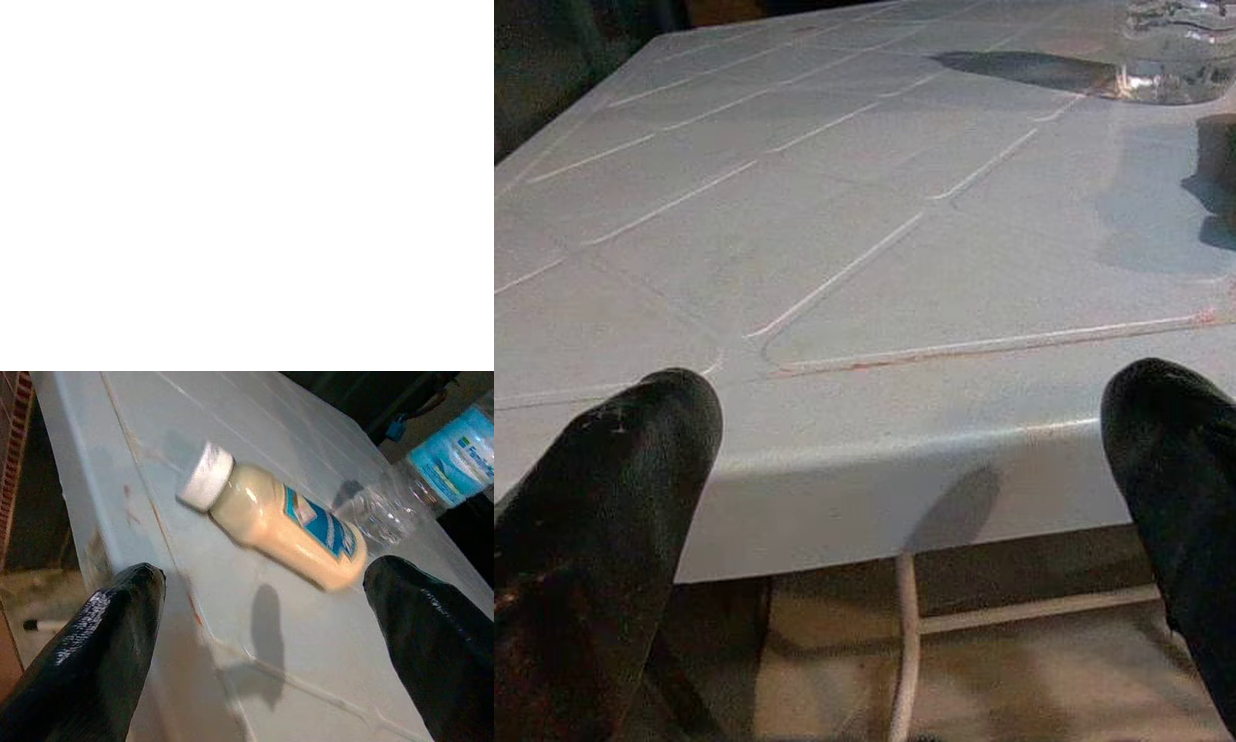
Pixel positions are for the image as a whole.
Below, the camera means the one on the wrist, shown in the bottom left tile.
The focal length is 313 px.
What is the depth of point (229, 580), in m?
0.191
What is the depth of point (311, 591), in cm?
23.6
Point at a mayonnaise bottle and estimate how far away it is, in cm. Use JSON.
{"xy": [278, 524], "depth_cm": 18.7}
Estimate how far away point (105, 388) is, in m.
0.229
